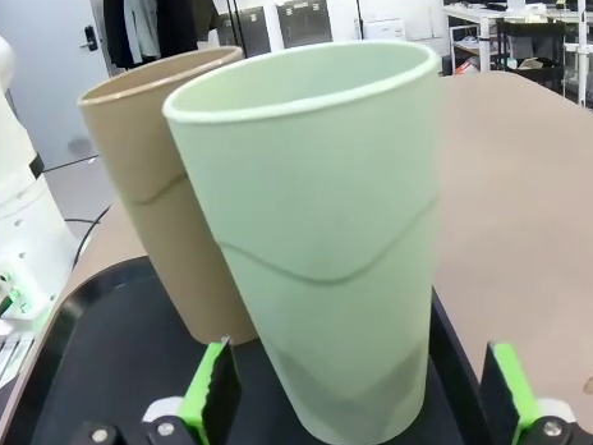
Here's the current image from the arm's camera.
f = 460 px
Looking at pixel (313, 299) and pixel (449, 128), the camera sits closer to pixel (313, 299).
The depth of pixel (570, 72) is 2.64 m.
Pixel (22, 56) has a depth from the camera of 3.33 m.
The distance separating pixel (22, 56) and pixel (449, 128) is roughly 4.07 m.
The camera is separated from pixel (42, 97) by 3.53 m.
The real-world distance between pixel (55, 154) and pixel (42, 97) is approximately 0.54 m.
